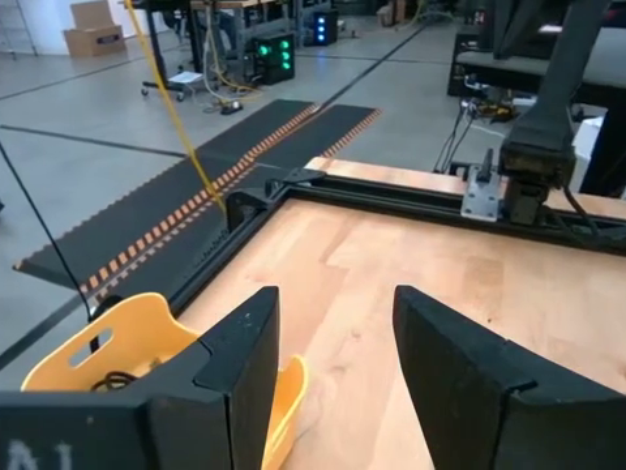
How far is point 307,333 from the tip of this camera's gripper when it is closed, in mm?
370

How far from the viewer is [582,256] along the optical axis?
577 millimetres

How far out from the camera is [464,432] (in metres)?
0.070

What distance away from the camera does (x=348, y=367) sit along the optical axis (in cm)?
42.9

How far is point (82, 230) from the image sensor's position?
90.23 inches

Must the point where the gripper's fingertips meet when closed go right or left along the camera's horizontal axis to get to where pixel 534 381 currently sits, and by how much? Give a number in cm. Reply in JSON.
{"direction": "right", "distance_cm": 2.5}

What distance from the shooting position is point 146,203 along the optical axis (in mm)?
2525

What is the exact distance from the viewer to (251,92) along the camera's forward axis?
4.400 metres

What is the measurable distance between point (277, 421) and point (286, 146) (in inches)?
113.69

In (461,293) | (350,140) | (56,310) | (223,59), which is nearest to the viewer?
(461,293)

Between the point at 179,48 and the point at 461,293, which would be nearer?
the point at 461,293

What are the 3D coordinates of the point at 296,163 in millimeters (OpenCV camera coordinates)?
(-114, -481, 2871)

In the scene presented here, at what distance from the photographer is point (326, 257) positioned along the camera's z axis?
0.586 meters

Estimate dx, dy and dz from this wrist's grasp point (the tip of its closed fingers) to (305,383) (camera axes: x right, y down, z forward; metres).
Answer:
(-0.012, 0.091, 0.206)

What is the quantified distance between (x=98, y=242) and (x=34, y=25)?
5038 millimetres

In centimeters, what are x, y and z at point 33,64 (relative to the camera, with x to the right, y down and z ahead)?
(-368.2, -224.0, 538.3)

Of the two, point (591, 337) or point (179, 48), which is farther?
point (179, 48)

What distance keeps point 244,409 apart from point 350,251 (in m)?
0.531

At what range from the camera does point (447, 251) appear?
0.592 m

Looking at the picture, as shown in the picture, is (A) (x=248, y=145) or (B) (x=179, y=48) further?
(B) (x=179, y=48)

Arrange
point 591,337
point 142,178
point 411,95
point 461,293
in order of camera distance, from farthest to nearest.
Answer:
point 411,95, point 142,178, point 461,293, point 591,337

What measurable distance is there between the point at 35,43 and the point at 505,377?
7.205m

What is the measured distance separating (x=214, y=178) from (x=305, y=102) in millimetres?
1673

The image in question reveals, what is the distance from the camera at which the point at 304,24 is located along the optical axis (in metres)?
5.650

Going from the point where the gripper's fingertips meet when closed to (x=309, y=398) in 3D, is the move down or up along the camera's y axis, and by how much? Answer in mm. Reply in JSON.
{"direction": "down", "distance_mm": 135}

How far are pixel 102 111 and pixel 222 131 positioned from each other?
1.495 meters

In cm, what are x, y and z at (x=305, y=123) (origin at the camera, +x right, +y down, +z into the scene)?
(-6.4, -92.9, 353.5)
